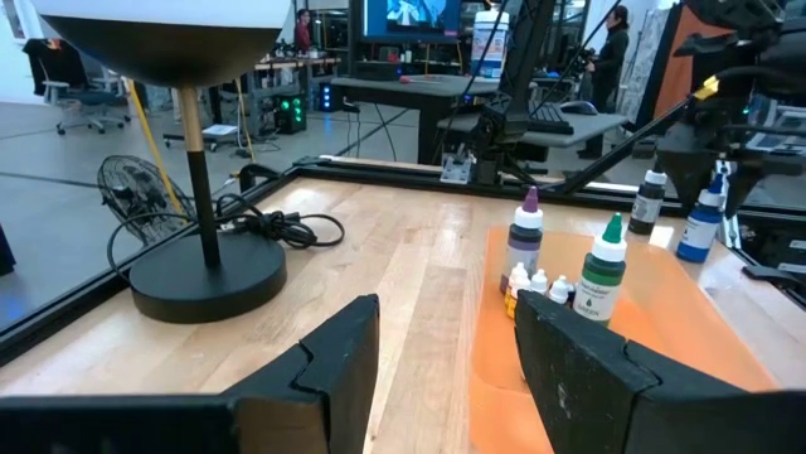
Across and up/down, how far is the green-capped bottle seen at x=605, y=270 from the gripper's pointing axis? You'd move 15.9 cm right and 9.5 cm down.
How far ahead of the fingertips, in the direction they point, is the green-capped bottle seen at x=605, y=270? I'd say 21.9 cm.
